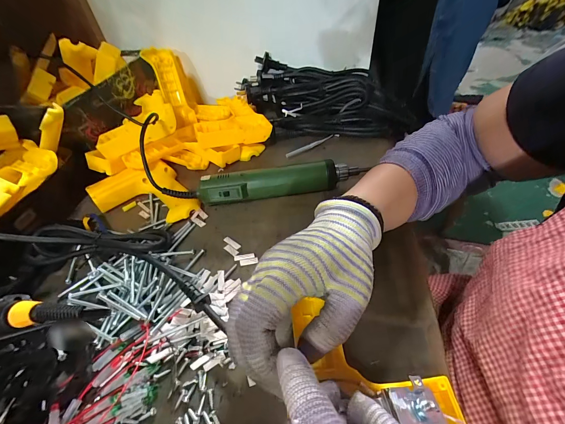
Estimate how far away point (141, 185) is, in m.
0.36
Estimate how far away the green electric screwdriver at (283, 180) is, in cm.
36.8
